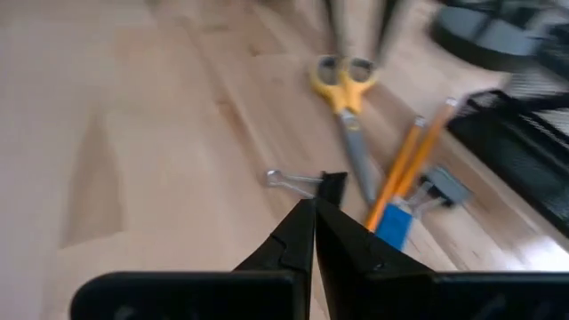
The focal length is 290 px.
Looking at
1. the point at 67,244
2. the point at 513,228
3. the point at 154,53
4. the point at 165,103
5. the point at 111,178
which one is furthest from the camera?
the point at 154,53

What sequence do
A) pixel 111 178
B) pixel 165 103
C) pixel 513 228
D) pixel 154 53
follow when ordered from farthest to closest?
pixel 154 53, pixel 165 103, pixel 513 228, pixel 111 178

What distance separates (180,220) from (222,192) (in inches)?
1.26

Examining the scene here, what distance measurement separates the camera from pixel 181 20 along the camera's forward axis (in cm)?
35.8

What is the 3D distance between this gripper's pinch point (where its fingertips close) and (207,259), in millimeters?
86

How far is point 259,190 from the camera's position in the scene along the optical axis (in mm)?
200

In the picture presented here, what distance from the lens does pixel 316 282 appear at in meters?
0.163

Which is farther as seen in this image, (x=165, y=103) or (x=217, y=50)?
(x=217, y=50)

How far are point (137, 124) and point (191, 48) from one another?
0.428 ft

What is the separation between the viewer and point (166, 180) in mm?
193

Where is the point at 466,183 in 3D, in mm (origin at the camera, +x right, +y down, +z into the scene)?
(145, 18, 237)

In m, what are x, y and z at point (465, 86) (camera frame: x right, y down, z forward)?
(0.214, -0.091, 0.352)

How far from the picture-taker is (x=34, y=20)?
305 mm

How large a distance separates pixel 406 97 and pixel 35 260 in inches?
13.01

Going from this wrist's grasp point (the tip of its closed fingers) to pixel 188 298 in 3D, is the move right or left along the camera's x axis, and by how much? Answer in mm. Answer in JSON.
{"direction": "left", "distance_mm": 23}

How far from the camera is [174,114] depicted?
9.42 inches

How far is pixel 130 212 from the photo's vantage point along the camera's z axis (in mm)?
174

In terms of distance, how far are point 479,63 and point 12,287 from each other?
1.669 feet

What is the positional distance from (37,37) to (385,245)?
1.234 feet

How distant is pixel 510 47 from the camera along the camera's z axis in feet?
1.294

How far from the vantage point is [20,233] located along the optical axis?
15.6cm

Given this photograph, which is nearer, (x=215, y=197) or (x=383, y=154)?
(x=215, y=197)

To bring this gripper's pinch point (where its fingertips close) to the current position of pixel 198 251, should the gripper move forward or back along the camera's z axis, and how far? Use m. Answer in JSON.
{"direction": "forward", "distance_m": 0.056}

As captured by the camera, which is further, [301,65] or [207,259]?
[301,65]

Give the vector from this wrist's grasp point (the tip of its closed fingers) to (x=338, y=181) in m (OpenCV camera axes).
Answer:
(0.023, -0.004, 0.094)

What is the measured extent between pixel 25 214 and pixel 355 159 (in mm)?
216

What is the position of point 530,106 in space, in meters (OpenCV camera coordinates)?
(0.219, -0.050, 0.262)
